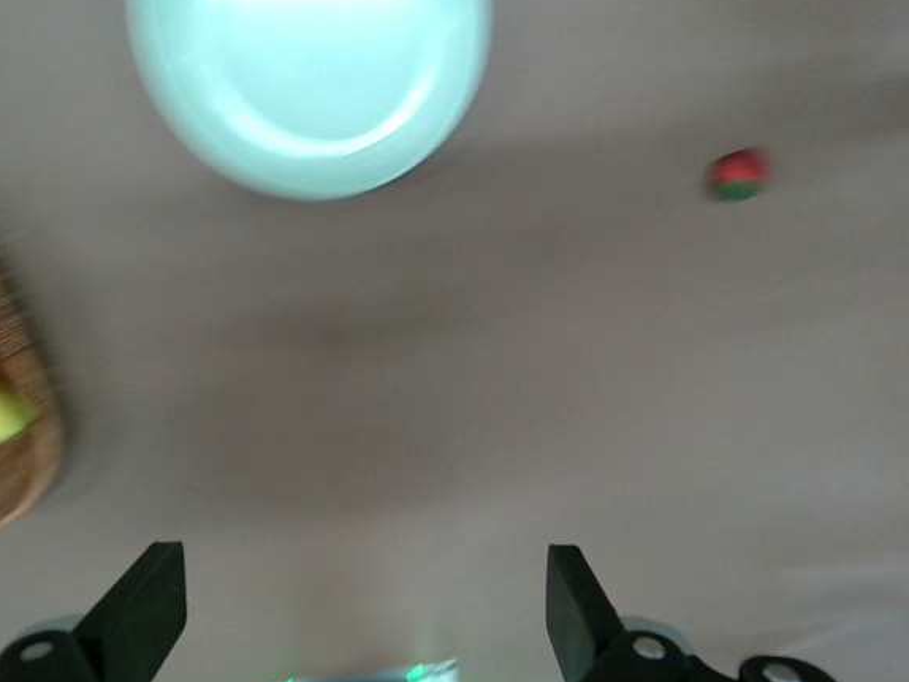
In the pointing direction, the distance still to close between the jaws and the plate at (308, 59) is 23.2 cm.
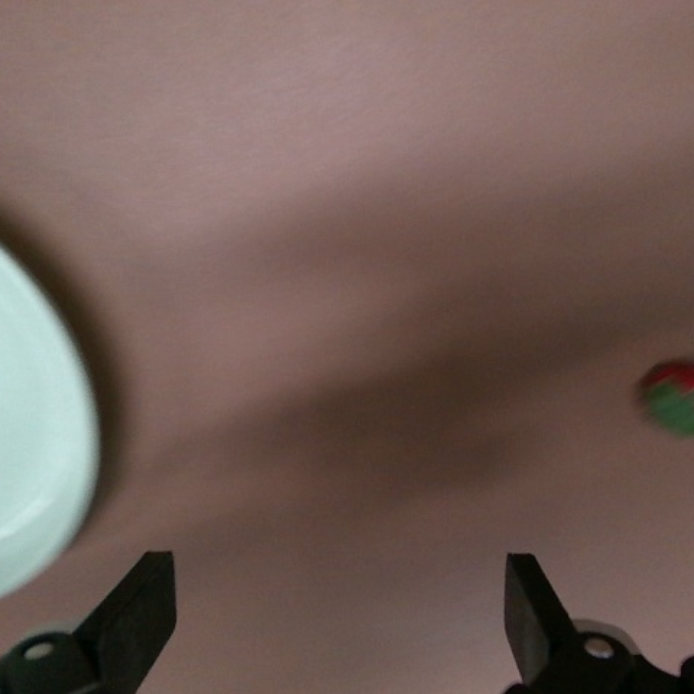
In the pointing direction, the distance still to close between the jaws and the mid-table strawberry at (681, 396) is 7.8 cm.
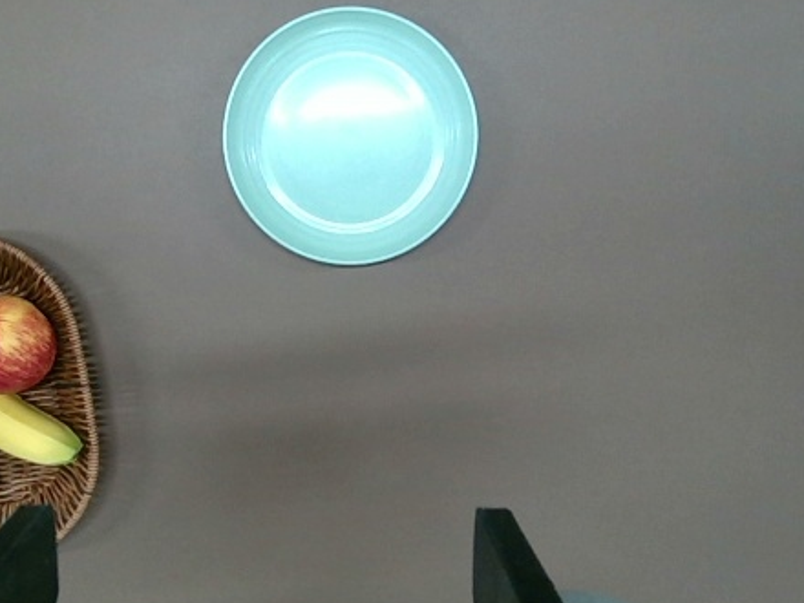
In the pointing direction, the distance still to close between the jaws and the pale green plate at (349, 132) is 41.5 cm.
